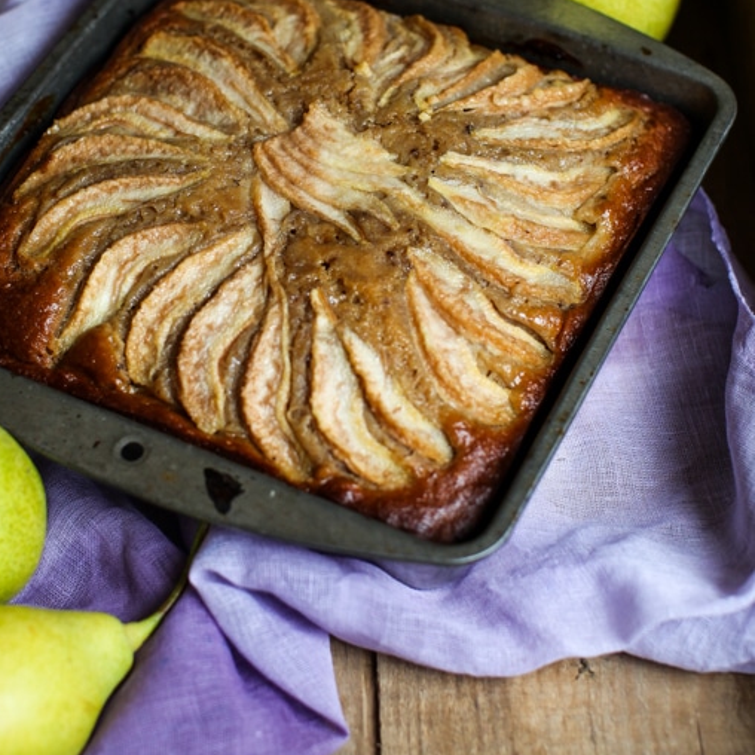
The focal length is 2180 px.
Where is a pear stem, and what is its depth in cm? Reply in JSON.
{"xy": [168, 602], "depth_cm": 73.6}
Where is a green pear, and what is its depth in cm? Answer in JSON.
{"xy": [2, 700], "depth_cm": 67.6}
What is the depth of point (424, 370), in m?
0.747
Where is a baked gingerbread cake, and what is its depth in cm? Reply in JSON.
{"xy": [315, 242], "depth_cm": 77.4}
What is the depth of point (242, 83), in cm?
82.8
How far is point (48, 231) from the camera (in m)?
0.791
